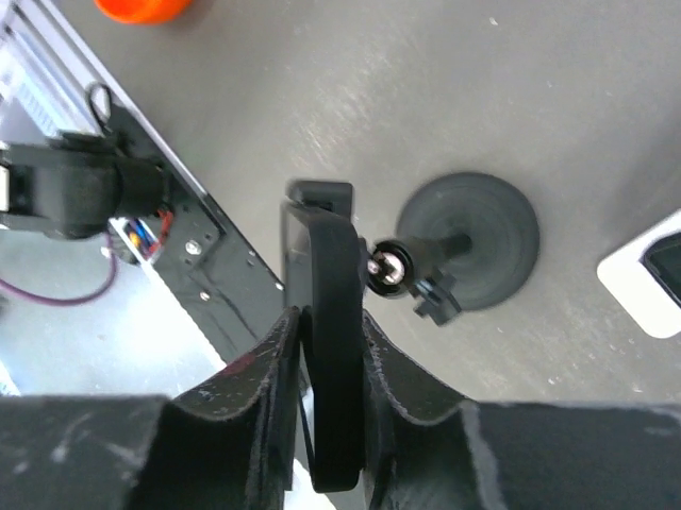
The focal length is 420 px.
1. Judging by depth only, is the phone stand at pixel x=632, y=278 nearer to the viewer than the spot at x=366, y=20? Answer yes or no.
yes
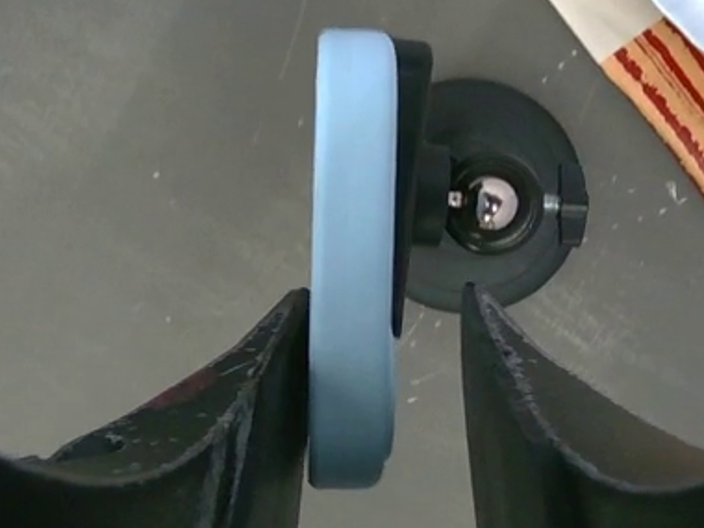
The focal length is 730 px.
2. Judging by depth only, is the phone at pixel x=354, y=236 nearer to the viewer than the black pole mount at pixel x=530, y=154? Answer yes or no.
yes
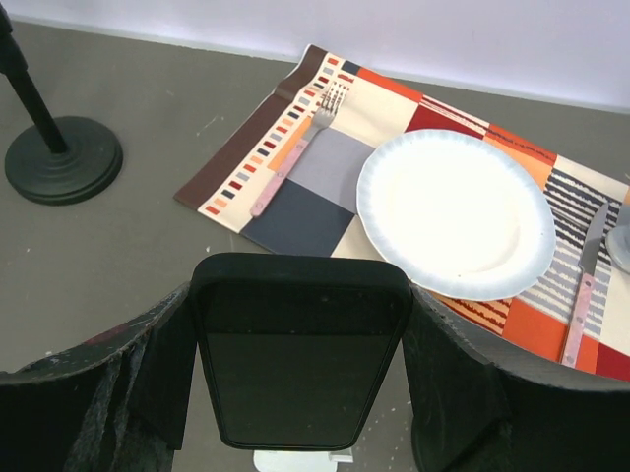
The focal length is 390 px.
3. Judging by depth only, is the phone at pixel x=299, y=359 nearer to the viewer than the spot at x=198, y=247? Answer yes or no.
yes
